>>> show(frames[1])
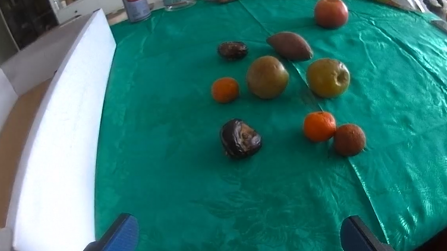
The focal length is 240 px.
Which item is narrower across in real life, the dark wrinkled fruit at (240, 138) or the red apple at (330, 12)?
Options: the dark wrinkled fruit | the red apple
the dark wrinkled fruit
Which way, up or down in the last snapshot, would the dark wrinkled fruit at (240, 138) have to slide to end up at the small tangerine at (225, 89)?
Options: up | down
up
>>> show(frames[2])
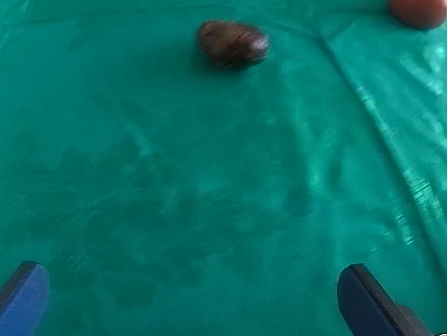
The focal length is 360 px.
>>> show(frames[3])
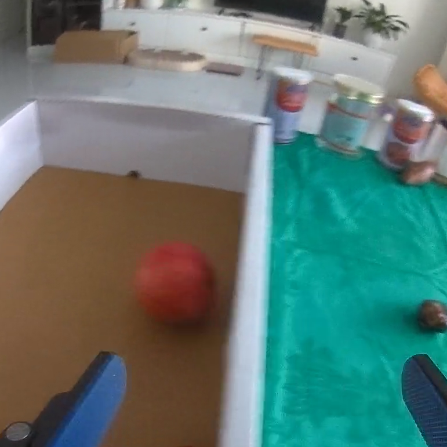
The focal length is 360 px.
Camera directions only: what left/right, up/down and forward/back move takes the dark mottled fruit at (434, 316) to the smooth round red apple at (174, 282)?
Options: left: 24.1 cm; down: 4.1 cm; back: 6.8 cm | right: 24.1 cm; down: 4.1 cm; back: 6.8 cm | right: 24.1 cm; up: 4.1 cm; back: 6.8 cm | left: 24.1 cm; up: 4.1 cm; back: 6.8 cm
left: 24.1 cm; up: 4.1 cm; back: 6.8 cm
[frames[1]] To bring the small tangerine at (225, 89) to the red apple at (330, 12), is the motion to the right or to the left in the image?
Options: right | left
right
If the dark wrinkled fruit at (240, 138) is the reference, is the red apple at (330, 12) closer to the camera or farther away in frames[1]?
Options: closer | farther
farther
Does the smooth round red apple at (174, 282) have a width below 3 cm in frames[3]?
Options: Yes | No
No
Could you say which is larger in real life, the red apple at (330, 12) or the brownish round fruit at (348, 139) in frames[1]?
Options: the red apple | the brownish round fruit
the red apple
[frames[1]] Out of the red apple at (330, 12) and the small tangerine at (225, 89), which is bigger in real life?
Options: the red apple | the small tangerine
the red apple
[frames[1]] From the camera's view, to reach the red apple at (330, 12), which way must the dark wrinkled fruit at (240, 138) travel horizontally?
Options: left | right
right
